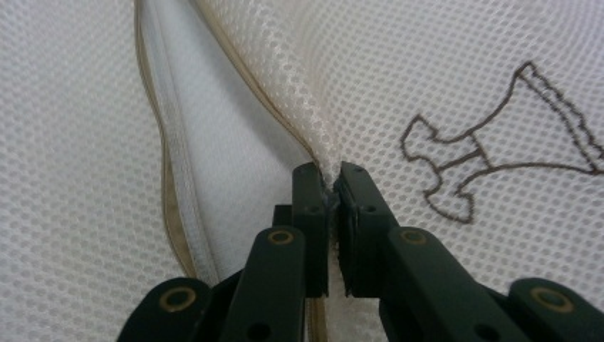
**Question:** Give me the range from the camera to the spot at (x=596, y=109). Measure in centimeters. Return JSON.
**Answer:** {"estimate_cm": 12.6}

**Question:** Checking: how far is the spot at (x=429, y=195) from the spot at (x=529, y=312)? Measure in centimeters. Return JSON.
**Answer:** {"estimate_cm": 7.1}

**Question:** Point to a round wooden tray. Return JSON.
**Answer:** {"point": null}

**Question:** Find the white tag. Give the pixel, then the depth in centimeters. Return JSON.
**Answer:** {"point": null, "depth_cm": null}

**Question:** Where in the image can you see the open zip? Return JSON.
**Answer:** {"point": [165, 177]}

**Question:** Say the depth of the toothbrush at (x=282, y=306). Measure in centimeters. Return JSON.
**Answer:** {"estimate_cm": null}

